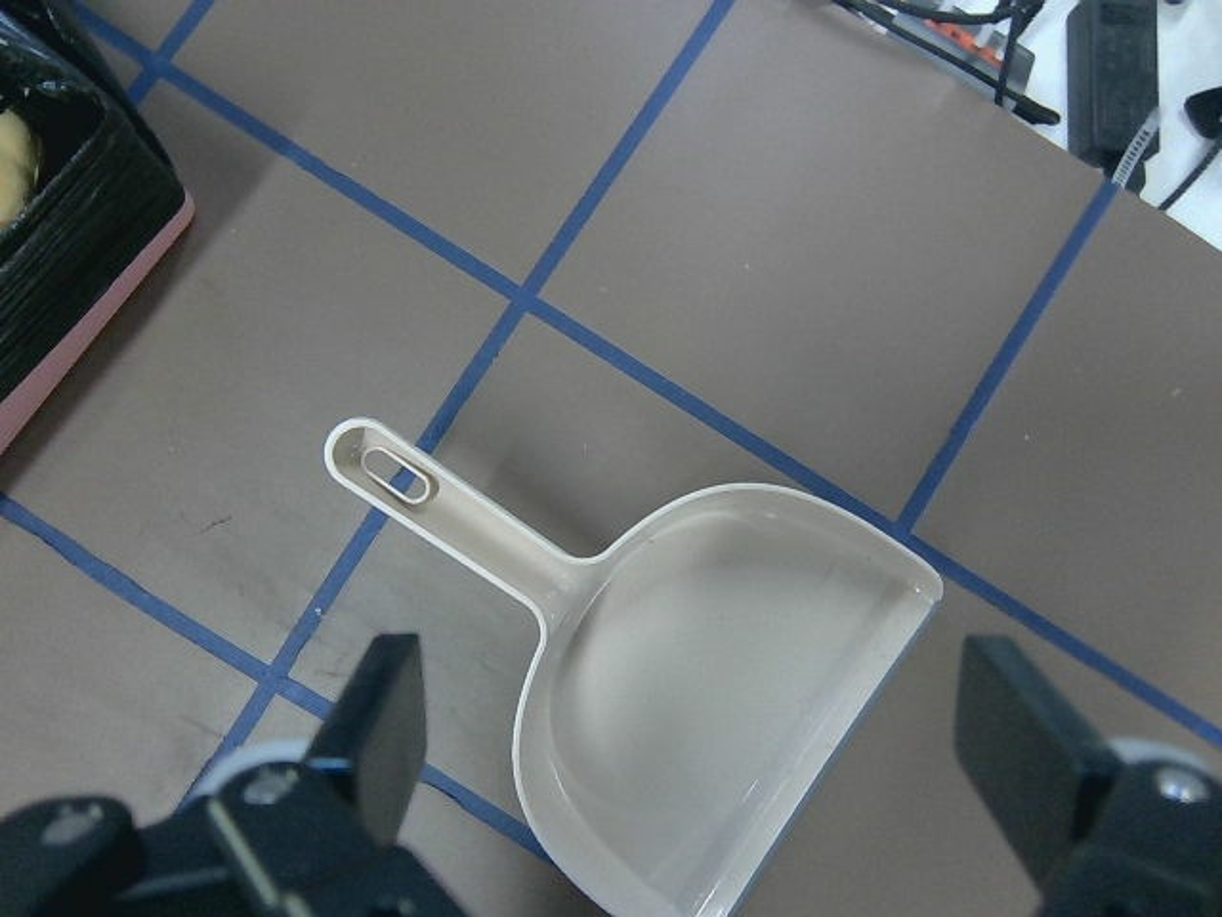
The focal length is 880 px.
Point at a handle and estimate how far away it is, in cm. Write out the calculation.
Pixel: (367, 457)
Edges: (333, 430), (560, 595)
Size in the image = sqrt((560 - 333)^2 + (595 - 430)^2) = 281 px
Physical size ≈ 14.5 cm
Depth = focal length * physical size / size in the image = 880 * 14.5 / 281 = 45.4 cm
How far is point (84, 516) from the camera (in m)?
0.46
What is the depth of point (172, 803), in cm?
43.5
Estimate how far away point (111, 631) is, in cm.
44.3
